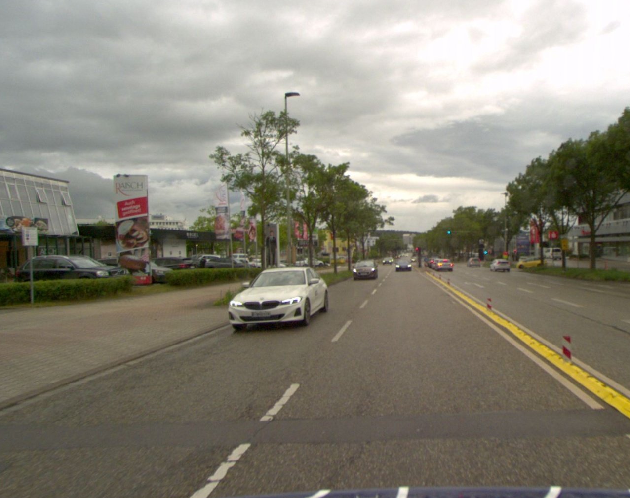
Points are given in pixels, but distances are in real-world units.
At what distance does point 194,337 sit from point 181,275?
14.6 meters

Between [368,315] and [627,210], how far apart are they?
56.7 meters

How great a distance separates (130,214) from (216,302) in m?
8.58

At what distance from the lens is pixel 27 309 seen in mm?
16468

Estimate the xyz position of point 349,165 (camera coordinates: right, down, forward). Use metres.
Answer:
(2.32, -4.81, 26.29)

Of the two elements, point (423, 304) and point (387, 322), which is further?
point (423, 304)

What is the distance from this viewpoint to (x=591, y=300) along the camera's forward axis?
1487 cm

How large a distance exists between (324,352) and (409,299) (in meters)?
9.62

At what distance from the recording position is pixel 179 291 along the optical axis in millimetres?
23957

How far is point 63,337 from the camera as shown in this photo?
11.3m

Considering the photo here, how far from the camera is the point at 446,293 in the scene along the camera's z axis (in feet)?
62.1

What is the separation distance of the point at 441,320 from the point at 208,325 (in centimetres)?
629

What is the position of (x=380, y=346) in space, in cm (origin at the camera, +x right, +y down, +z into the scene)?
(136, 190, 862)

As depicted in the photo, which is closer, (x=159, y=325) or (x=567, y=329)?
(x=567, y=329)

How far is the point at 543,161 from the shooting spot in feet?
116

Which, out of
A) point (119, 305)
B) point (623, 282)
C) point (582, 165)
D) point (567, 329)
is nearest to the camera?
point (567, 329)

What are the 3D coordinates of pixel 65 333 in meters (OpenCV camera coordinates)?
(-5.54, 1.99, 11.79)

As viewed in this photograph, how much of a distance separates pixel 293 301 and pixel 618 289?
705 inches

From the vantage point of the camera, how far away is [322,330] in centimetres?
1120

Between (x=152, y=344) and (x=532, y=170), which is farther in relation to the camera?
(x=532, y=170)

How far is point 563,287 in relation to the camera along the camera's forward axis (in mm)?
21279

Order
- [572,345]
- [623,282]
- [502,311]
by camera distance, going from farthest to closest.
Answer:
[623,282]
[502,311]
[572,345]

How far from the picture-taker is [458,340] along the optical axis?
851cm
